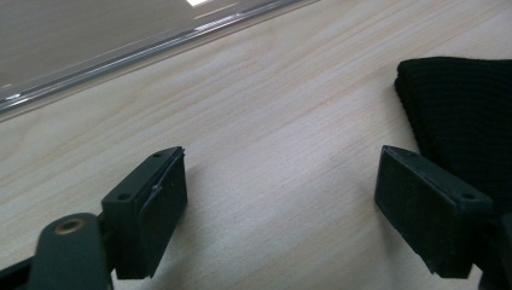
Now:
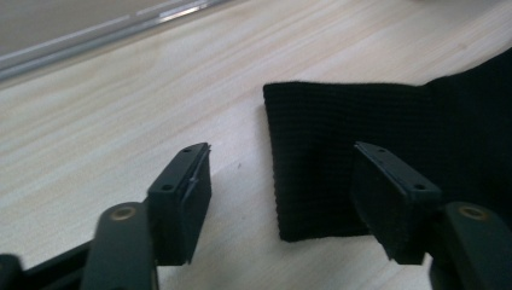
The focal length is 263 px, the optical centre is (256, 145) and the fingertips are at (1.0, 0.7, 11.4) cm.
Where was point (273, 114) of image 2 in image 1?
[412, 92]
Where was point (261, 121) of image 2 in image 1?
[391, 103]
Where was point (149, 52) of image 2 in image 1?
[265, 36]
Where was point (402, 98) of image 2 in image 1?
out of view
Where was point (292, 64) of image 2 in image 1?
[416, 45]
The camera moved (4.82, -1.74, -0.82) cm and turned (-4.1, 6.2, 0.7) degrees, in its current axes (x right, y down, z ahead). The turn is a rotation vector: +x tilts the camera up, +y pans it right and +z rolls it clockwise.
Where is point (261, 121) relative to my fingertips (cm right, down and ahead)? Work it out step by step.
In image 1: (391, 103)
Lens distortion: small
Corrected for the turn = (391, 103) rotated by (4.1, -6.2, -0.7) degrees = (358, 84)
Shift in x = 358 − 261 = 97 px
Pixels from centre = 358 − 256 = 102 px
Depth = (focal length × move right − pixels from centre × move ahead) / shift = (263 × 4.82 − 102 × (-0.82)) / 97 = (1267.66 − (-83.64)) / 97 = 1351.3 / 97 = 13.9 cm
Right of the camera = (x − centre x) × depth / focal length = (261 − 256) × 13.9 / 263 = 0.3 cm
Down from the camera = (y − centre y) × depth / focal length = (121 − 145) × 13.9 / 263 = -1.3 cm
From the fingertips = (right, down, depth) − fingertips = (0.3, -1.3, 13.9) − (1.0, 0.7, 11.4) = (-0.7, -2.0, 2.5) cm
Between the fingers? no
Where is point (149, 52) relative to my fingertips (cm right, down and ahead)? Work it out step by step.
In image 1: (265, 36)
Lens distortion: small
Corrected for the turn = (265, 36) rotated by (4.1, -6.2, -0.7) degrees = (235, 13)
Shift in x = 235 − 149 = 86 px
Pixels from centre = 235 − 256 = -21 px
Depth = (focal length × move right − pixels from centre × move ahead) / shift = (263 × 4.82 − (-21) × (-0.82)) / 86 = (1267.66 − 17.22) / 86 = 1250.44 / 86 = 14.5 cm
Right of the camera = (x − centre x) × depth / focal length = (149 − 256) × 14.5 / 263 = -5.9 cm
Down from the camera = (y − centre y) × depth / focal length = (52 − 145) × 14.5 / 263 = -5.1 cm
From the fingertips = (right, down, depth) − fingertips = (-5.9, -5.1, 14.5) − (1.0, 0.7, 11.4) = (-6.9, -5.8, 3.1) cm
Between the fingers? no
